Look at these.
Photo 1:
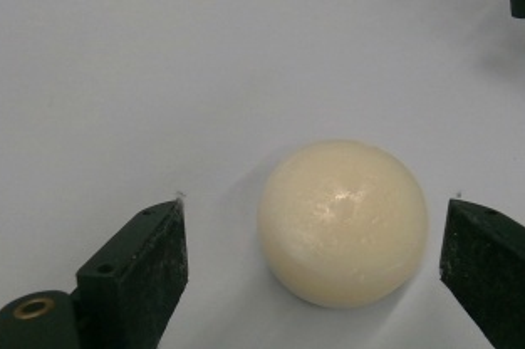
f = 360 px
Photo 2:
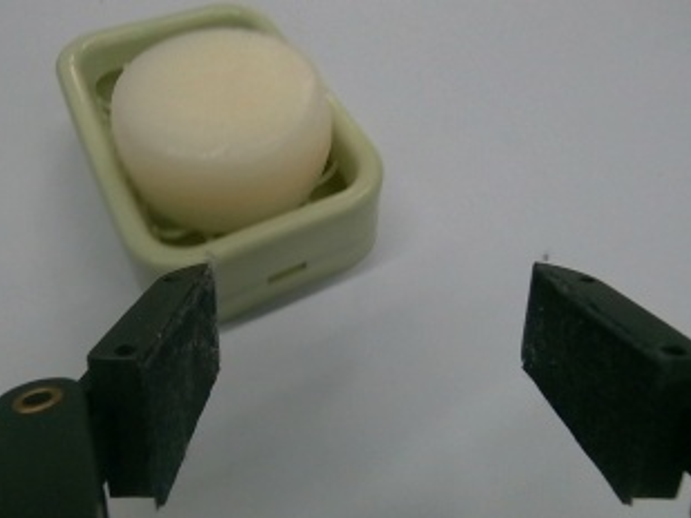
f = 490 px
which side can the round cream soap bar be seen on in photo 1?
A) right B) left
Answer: A
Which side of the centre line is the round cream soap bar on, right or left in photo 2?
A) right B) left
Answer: B
